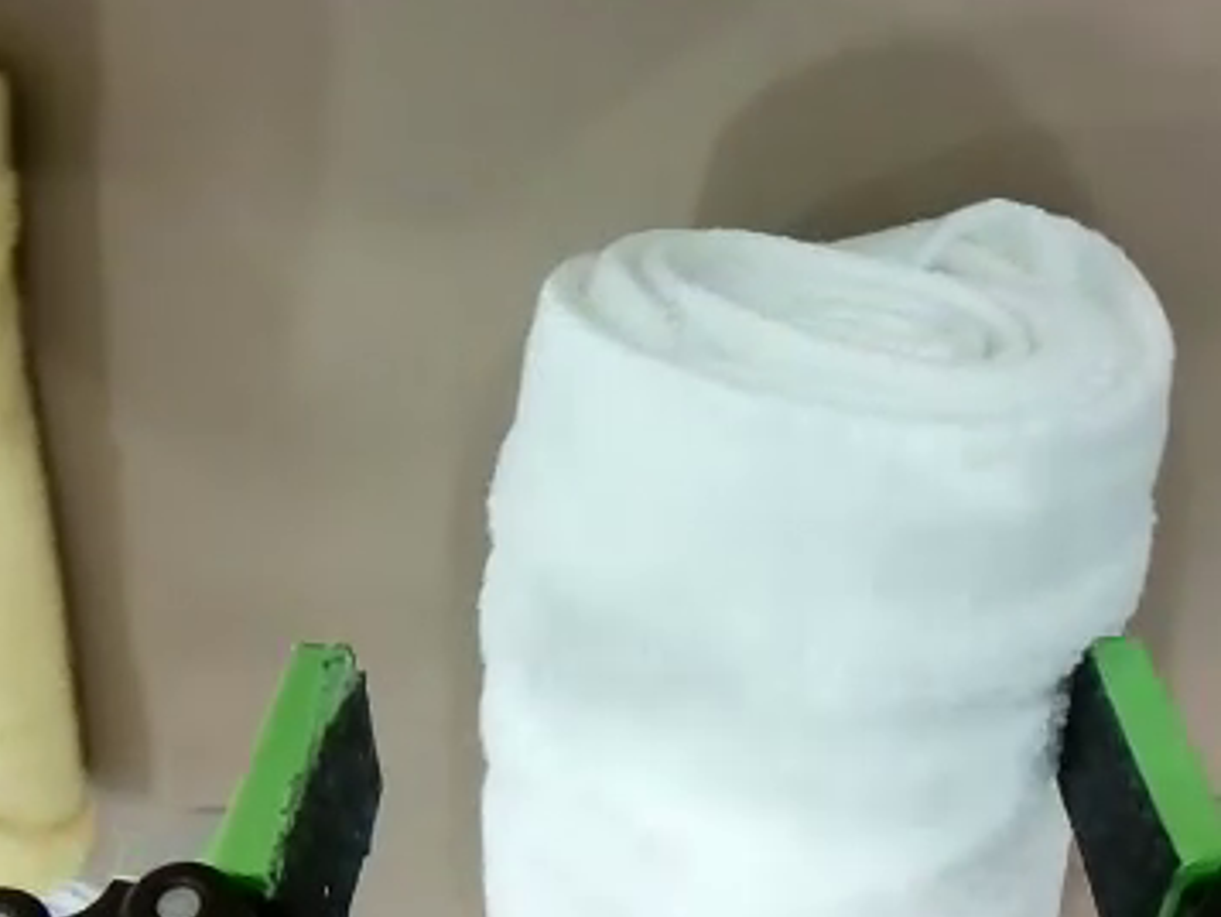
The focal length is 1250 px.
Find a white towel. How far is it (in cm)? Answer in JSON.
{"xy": [822, 497], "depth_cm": 12.5}
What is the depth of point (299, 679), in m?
0.124
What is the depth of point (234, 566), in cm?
25.7
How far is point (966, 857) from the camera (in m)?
0.140
